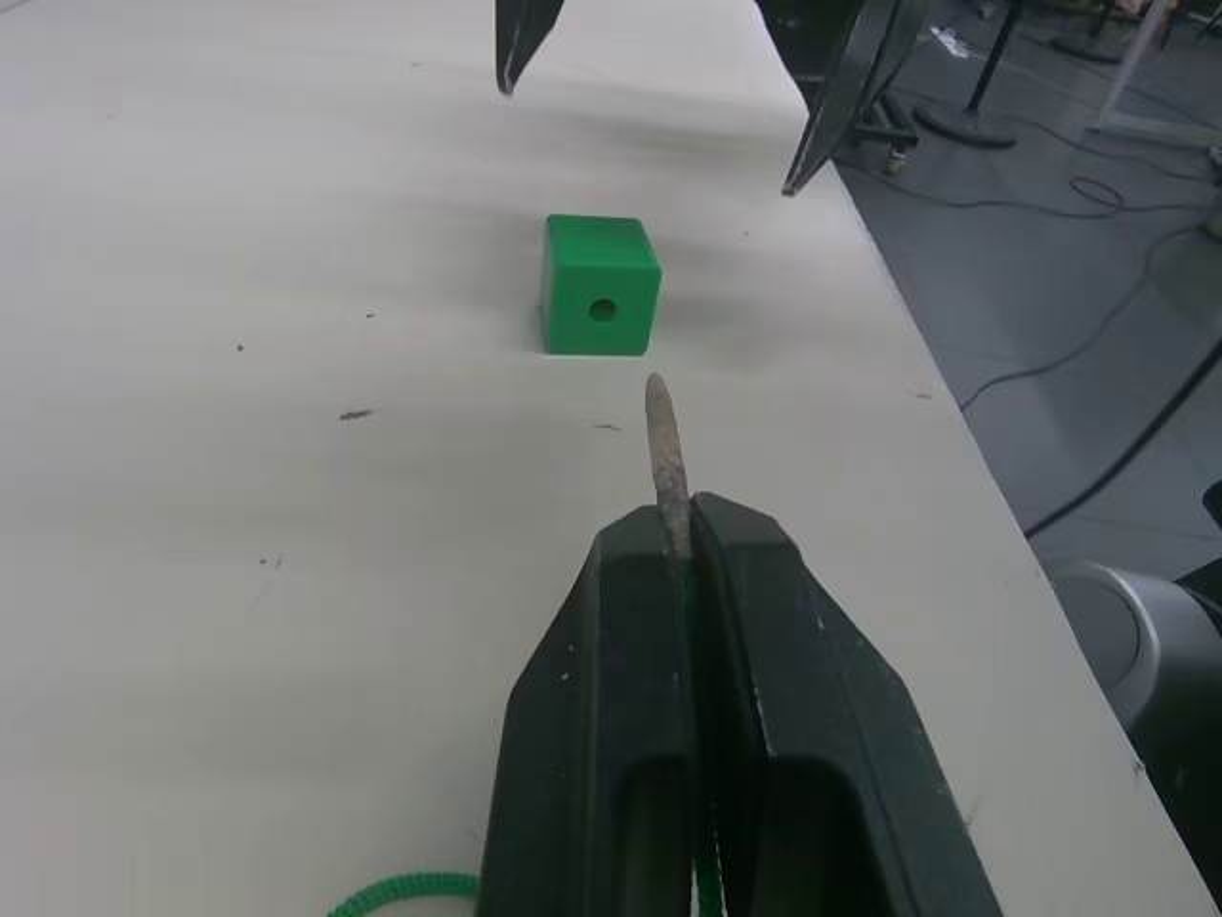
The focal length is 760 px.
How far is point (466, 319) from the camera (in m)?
0.218
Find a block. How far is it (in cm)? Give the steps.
Location: (602, 287)
Endpoints: (597, 354), (604, 217)
Apparent size = √((604 - 597)² + (354 - 217)²) = 137 px
Real size ≈ 3.9 cm
Depth = focal length · real size / apparent size = 760 · 3.9 / 137 = 21.6 cm
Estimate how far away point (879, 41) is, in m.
0.164
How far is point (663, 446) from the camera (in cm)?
11.0
